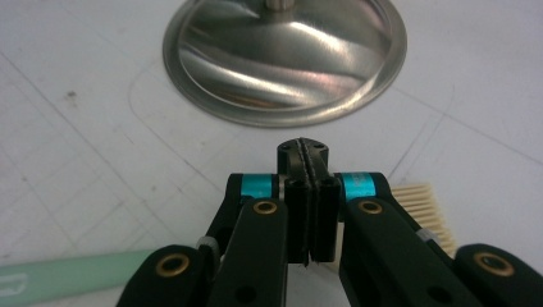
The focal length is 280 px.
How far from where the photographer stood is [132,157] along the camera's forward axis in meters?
0.13

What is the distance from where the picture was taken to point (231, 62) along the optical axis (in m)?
0.14

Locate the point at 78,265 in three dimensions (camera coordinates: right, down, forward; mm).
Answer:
(-72, 42, 104)

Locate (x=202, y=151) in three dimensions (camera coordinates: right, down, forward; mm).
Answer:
(-30, -1, 125)

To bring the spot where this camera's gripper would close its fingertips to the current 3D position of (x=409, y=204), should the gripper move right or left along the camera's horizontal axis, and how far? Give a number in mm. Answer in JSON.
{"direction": "right", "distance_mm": 40}

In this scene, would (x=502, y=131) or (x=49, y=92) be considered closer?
(x=502, y=131)

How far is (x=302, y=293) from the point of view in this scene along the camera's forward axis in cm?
9.5

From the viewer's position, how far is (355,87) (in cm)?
13.3

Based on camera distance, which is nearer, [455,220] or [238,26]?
[455,220]

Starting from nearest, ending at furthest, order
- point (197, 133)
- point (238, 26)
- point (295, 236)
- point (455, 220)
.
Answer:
point (295, 236) → point (455, 220) → point (197, 133) → point (238, 26)

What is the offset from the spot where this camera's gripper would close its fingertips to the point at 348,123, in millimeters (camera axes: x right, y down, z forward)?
(27, -22, 16)

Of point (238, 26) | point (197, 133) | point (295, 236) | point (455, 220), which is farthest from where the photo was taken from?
point (238, 26)

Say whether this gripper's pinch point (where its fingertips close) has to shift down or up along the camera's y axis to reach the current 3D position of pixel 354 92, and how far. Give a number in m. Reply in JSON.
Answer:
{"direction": "up", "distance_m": 0.038}

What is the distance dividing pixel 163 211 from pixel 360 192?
3.09 inches

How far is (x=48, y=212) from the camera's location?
0.379 ft

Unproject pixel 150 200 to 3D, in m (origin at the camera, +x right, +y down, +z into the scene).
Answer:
(-0.050, 0.019, 0.115)

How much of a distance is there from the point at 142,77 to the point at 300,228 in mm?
125

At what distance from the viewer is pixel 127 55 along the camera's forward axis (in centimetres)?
16.0

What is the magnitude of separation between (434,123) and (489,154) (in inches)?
0.97

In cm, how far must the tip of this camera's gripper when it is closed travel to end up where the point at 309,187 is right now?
3.8

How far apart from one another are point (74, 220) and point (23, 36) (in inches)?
5.53

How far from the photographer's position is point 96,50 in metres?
0.16

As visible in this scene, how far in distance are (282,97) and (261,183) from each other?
62mm

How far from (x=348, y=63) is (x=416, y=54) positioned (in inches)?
1.61

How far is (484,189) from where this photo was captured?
4.29 inches

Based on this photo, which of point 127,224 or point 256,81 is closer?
point 127,224

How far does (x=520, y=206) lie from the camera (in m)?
0.10
